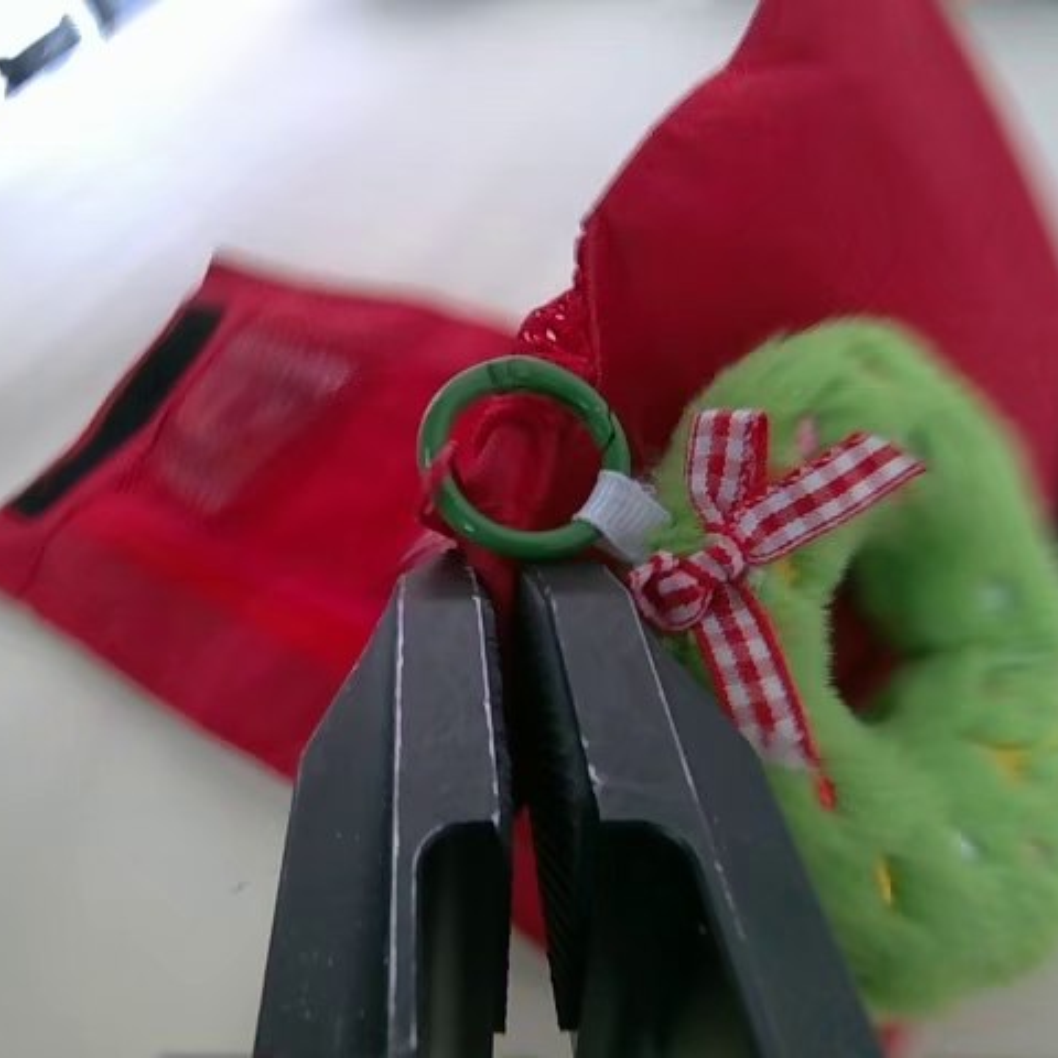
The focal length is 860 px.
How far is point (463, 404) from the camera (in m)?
0.093
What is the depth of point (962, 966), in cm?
8.5
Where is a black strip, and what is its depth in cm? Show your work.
Pixel: (179, 347)
Edges: (29, 517), (217, 309)
Span in the image = sqrt((217 - 29)^2 + (517 - 309)^2) = 280 px
Actual span ≈ 11.9 cm
Depth = focal length * actual span / span in the image = 860 * 11.9 / 280 = 36.5 cm
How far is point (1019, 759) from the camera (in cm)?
9.4
